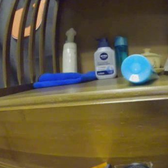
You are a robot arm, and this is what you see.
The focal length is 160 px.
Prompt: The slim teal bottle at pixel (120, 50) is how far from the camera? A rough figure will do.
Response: approximately 0.44 m

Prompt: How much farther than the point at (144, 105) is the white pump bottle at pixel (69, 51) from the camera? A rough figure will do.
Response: approximately 0.36 m

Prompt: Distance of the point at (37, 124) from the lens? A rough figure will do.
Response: approximately 0.16 m

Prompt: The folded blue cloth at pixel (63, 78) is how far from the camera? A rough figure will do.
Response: approximately 0.38 m

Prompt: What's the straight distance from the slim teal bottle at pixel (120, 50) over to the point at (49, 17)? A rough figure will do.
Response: approximately 0.29 m

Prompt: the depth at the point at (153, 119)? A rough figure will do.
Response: approximately 0.12 m

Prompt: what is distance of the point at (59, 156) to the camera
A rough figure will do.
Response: approximately 0.15 m

